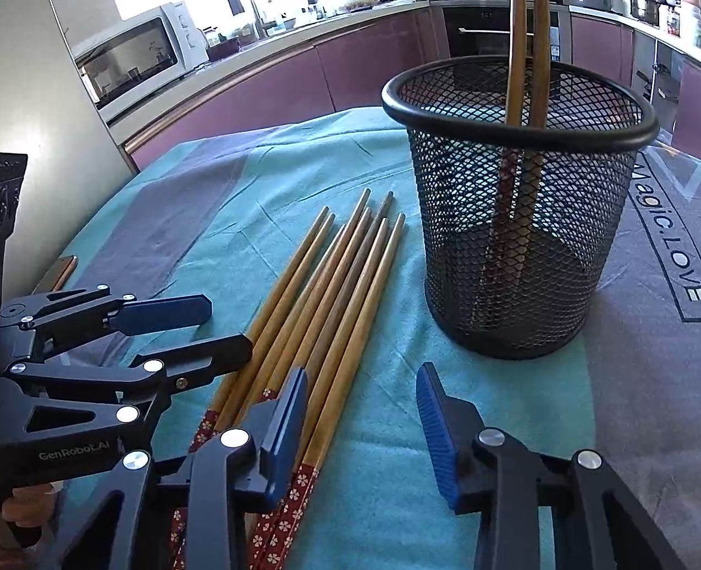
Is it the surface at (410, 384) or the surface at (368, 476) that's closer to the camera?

surface at (368, 476)

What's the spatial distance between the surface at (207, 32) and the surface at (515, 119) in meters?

1.617

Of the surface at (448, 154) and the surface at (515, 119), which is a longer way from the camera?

surface at (515, 119)

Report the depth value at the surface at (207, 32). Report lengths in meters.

1.093

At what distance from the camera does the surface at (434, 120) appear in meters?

0.072

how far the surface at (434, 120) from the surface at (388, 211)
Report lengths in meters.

0.138

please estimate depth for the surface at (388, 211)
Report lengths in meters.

0.210

